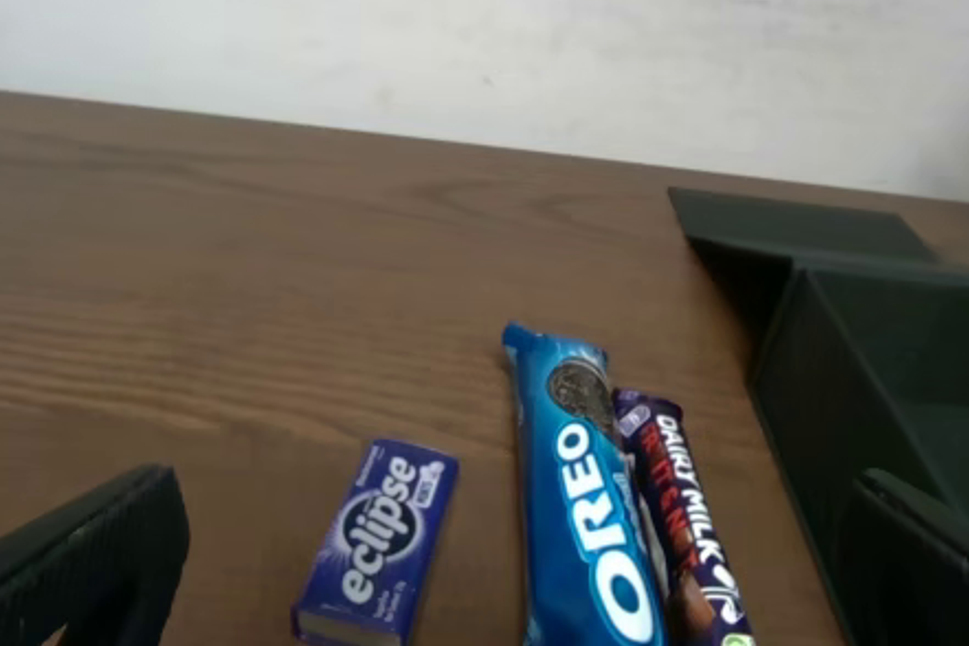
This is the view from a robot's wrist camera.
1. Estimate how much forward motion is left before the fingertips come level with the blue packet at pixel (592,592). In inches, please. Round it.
3in.
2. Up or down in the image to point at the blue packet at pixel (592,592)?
Down.
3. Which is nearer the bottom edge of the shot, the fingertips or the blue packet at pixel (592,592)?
The blue packet at pixel (592,592).
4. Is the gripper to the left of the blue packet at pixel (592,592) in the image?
Yes.
